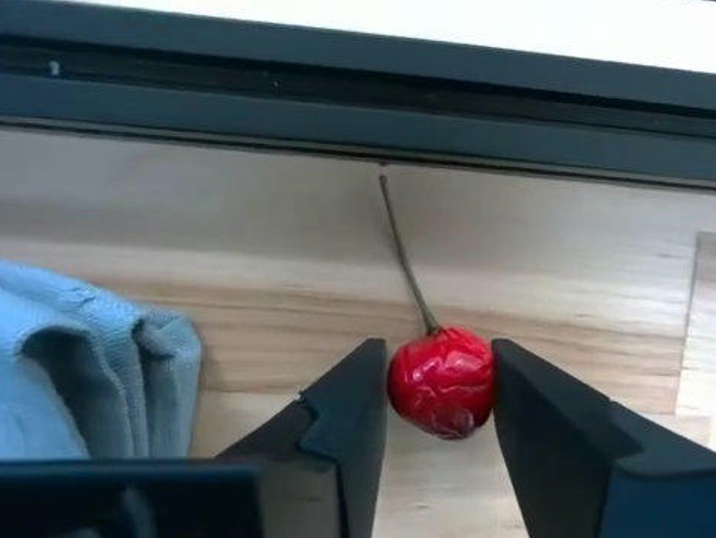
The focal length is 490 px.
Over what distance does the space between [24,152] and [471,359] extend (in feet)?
0.332

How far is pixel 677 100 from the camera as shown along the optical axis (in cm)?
8.8

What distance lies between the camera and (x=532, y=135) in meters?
0.089

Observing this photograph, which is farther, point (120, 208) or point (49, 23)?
point (120, 208)

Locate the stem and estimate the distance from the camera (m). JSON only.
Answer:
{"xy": [403, 255], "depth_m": 0.108}

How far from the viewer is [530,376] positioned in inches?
3.24

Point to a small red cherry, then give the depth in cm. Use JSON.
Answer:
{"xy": [439, 381], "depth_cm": 9.4}

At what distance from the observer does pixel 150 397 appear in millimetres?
92

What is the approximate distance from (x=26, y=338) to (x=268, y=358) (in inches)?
1.93

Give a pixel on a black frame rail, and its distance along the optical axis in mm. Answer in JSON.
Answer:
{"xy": [391, 87], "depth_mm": 89}

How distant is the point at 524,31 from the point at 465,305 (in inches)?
2.37

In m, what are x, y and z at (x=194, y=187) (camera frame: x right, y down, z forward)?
(-0.035, -0.017, 0.107)

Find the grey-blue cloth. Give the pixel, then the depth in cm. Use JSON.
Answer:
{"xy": [43, 359], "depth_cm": 7.3}

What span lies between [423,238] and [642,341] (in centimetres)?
5.8

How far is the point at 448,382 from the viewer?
0.093m

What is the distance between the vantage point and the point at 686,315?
4.31 inches

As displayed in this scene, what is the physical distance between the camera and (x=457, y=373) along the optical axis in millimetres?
93

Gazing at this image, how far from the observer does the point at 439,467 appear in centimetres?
11.2

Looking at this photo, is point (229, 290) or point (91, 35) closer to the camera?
point (91, 35)

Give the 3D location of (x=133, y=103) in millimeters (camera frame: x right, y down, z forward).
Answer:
(-39, -29, 88)
